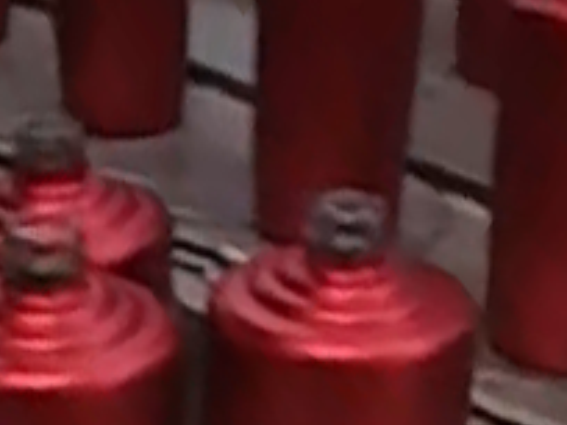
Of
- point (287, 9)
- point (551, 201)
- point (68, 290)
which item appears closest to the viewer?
point (68, 290)

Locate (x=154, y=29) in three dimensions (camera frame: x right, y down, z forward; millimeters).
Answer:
(-78, -111, 1068)

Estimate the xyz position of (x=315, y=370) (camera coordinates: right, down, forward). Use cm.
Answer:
(0.9, 4.7, 51.9)

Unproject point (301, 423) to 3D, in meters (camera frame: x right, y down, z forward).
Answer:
(0.005, 0.064, 0.531)

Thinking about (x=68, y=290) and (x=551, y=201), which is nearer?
(x=68, y=290)

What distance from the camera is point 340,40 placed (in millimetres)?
907

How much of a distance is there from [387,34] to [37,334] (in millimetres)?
436

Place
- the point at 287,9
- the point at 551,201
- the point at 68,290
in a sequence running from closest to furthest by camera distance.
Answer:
the point at 68,290, the point at 551,201, the point at 287,9

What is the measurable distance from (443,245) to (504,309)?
0.133 meters

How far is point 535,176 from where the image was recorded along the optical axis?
2.591 ft

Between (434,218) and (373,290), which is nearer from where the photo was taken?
(373,290)

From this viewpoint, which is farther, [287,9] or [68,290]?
[287,9]

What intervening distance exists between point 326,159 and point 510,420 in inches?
8.41

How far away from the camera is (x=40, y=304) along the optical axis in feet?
1.685

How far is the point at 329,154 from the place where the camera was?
2.990 ft

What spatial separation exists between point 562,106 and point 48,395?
34.7 cm

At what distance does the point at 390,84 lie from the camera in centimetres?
91.6

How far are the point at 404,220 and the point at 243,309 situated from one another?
387 mm

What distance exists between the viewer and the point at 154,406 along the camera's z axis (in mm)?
531

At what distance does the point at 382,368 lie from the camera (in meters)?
0.519

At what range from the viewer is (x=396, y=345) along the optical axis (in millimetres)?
528

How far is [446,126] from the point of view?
119.2cm

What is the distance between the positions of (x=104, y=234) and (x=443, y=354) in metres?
0.124
